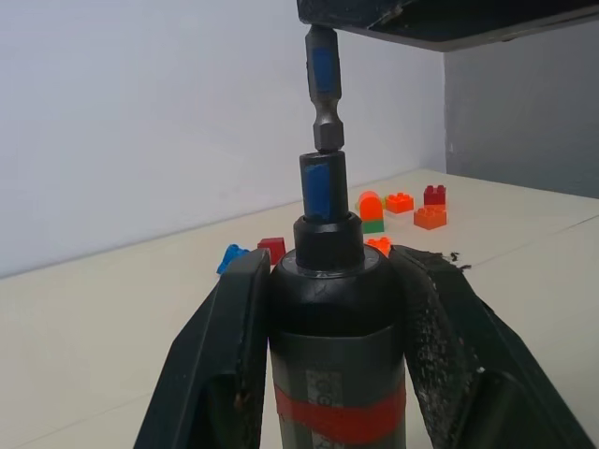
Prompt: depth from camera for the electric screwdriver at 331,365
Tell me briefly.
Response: It's about 8.0 cm away.

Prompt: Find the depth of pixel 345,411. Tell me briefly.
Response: Roughly 8.2 cm from the viewpoint.

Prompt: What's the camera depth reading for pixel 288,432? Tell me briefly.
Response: Roughly 9.1 cm from the viewpoint.

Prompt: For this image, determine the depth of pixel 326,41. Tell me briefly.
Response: Its depth is about 8.3 cm.

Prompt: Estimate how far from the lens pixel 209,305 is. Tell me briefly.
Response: 7.2 cm from the camera.

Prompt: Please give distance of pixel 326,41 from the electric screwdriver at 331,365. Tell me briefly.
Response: It comes to 7.2 cm.

